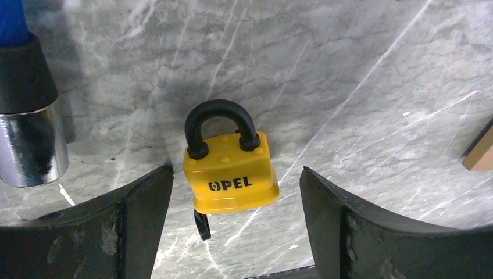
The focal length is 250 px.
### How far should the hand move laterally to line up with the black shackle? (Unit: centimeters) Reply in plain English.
To line the gripper up with the black shackle, it needs to move 0.8 cm left.

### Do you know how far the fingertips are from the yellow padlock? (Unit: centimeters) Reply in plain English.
Measured from the fingertips, the yellow padlock is 2.4 cm away.

